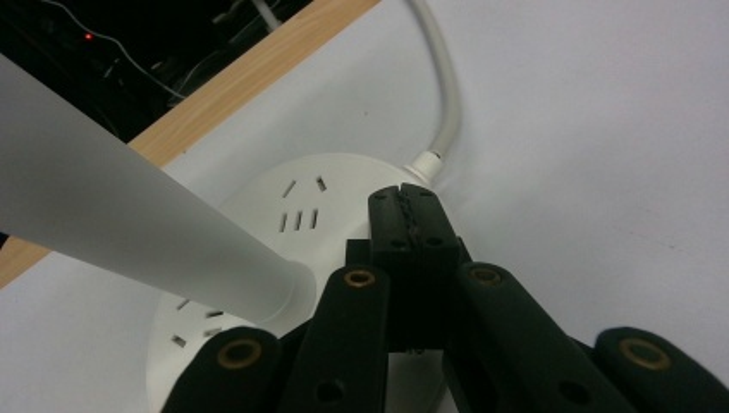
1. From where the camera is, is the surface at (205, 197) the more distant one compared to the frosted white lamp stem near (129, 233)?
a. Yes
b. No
a
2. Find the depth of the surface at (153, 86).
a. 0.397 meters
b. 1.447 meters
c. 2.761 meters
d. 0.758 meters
b
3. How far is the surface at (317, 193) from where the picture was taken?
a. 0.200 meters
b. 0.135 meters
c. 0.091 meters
b
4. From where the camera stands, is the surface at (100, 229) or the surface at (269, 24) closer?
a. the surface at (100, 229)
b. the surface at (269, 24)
a
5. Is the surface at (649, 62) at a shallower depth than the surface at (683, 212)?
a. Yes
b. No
b
